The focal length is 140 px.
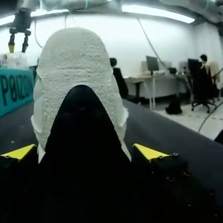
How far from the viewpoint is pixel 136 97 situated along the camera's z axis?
7.546ft

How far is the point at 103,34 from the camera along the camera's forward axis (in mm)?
3085

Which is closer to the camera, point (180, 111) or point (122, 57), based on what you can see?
point (180, 111)

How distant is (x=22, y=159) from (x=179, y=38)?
190.80 inches

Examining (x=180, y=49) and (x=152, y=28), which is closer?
(x=152, y=28)

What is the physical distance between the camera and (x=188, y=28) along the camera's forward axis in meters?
3.72

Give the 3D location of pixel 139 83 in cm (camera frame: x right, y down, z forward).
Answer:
(45.1, -43.1, 217.3)

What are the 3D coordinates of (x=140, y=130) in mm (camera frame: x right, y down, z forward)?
(46, 29, 216)

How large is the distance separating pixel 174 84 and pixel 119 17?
2.48 m

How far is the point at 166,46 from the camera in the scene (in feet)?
11.71

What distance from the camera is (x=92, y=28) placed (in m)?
2.98

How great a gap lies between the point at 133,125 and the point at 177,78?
4097mm

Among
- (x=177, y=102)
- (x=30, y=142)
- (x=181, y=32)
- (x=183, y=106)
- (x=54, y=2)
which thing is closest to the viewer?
(x=30, y=142)

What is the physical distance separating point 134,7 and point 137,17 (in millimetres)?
513

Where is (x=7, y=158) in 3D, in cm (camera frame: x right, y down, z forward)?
(-6.1, 3.1, 6.5)

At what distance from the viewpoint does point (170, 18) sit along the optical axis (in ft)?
11.43

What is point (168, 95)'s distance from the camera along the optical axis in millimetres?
3958

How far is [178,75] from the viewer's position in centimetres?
339.6

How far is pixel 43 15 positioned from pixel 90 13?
48.23 inches

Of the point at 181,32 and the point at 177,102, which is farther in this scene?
the point at 181,32

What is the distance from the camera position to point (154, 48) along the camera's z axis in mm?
3481

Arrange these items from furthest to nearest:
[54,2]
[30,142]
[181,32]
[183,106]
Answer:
[181,32], [183,106], [54,2], [30,142]

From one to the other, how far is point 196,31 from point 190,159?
18.224 feet
